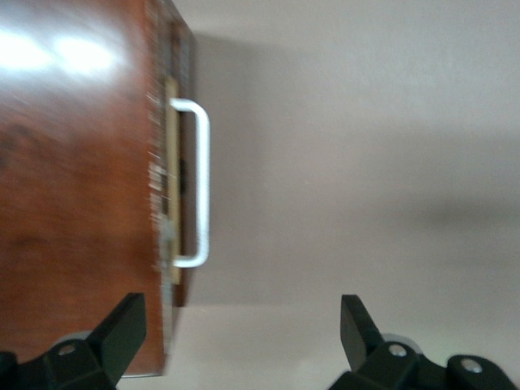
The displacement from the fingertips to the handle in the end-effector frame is 0.06m left, 0.12m up and 0.16m forward.
